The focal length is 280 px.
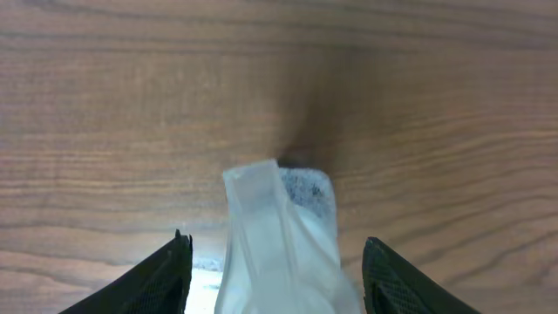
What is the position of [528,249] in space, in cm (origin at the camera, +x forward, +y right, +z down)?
(22.4, 20.1, 7.5)

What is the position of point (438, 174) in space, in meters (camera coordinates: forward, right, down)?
(0.227, 0.131, 0.016)

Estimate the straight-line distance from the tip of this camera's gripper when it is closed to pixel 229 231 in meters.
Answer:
0.13

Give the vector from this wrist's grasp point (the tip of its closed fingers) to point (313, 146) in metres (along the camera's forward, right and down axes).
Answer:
(0.135, 0.030, -0.043)

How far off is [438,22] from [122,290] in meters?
0.28

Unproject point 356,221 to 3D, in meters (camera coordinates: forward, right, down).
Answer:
(0.226, 0.064, 0.053)

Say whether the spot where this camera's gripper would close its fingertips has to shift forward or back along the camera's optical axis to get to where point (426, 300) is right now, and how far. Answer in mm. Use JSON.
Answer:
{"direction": "back", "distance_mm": 37}

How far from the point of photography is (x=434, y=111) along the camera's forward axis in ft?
0.75

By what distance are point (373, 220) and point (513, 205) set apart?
4.49 inches

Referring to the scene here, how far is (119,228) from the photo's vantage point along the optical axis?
22.9cm

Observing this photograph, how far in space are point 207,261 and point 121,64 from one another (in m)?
0.18

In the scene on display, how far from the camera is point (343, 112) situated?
231mm

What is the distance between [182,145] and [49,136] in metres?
0.11

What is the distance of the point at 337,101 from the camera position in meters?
0.23

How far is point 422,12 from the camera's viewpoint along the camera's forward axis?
233mm

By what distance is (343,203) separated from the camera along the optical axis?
0.23 meters

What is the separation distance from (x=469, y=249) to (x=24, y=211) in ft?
1.19

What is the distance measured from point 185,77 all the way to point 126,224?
0.13 metres

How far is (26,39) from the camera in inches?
9.31

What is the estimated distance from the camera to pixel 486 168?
0.23 meters

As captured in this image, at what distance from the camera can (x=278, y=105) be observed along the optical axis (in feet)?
0.76

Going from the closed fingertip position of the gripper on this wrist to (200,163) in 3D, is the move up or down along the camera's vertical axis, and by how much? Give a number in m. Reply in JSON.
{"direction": "up", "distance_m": 0.028}
